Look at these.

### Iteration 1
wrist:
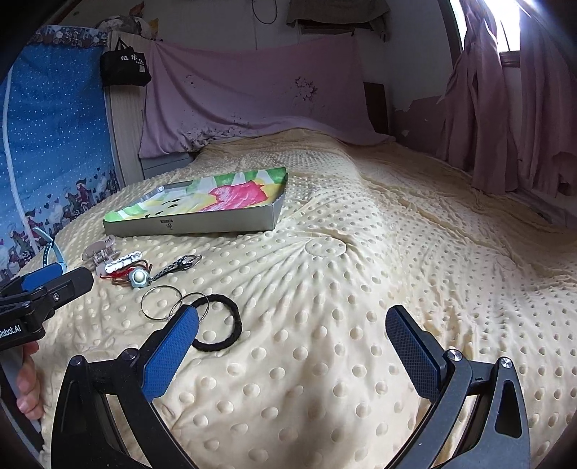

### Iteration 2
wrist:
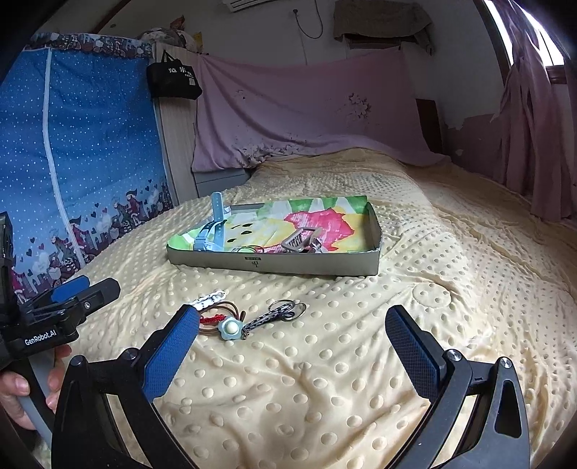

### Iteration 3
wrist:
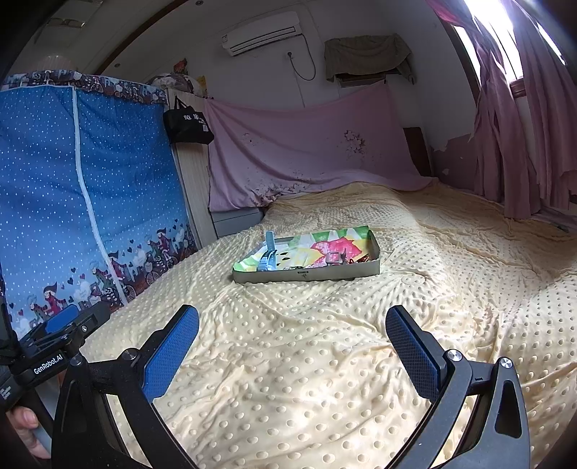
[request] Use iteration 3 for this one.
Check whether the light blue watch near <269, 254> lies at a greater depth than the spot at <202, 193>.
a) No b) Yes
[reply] a)
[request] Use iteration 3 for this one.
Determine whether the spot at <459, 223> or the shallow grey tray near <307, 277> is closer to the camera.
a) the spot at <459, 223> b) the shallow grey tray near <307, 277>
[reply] b)
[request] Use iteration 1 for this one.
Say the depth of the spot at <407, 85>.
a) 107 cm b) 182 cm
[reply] a)
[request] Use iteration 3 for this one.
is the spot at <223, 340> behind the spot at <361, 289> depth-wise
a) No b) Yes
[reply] a)
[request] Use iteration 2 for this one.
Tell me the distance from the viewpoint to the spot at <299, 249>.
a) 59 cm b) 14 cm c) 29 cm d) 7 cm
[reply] c)
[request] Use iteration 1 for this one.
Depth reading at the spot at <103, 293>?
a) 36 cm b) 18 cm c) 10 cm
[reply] b)
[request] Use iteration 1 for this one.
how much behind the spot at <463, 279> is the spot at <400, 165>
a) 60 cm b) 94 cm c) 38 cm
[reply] a)
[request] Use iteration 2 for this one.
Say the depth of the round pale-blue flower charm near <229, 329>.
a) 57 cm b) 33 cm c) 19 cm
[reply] c)
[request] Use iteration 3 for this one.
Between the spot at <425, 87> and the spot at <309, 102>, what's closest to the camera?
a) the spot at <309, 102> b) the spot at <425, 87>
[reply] b)
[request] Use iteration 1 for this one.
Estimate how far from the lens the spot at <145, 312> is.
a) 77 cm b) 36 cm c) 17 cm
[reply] c)
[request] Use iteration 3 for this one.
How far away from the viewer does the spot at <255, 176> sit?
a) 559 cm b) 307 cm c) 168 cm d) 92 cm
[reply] c)
